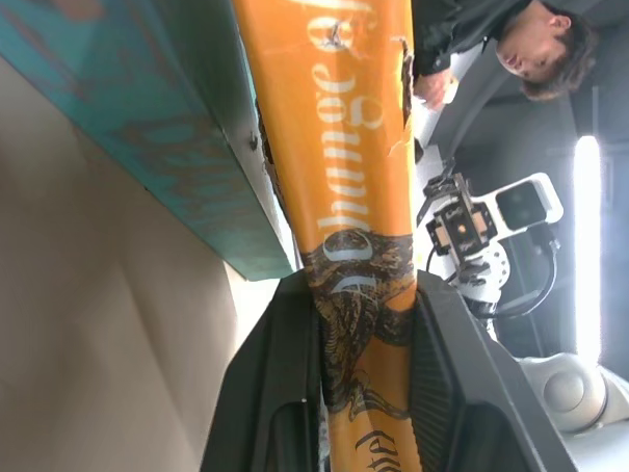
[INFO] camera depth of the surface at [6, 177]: 8 centimetres.
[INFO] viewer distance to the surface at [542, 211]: 36 centimetres.
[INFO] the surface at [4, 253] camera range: 7 centimetres.
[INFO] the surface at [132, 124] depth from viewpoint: 10 centimetres.
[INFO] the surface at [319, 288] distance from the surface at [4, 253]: 6 centimetres.
